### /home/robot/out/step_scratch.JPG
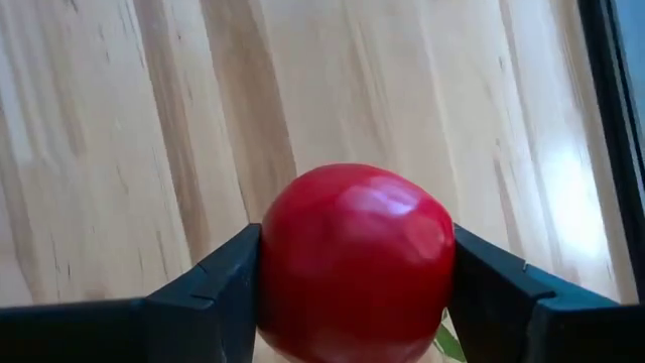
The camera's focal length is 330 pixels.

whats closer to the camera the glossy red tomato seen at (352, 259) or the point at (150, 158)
Looks like the glossy red tomato seen at (352, 259).
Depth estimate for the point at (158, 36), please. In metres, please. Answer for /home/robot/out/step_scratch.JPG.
It's 0.230 metres away.
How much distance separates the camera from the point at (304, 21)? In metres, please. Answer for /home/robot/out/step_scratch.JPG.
Close to 0.257 metres.
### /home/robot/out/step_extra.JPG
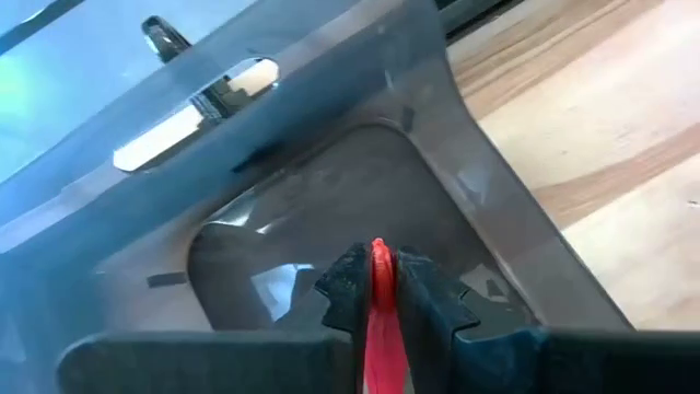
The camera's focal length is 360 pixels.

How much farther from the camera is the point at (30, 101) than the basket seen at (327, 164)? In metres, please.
0.038 metres behind.
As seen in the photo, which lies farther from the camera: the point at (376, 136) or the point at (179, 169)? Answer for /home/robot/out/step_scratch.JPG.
The point at (376, 136) is deeper.
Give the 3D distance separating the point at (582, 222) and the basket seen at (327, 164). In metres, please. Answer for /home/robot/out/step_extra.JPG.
Somewhere around 0.110 metres.
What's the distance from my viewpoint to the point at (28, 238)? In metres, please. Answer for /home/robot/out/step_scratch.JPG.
0.206 metres.
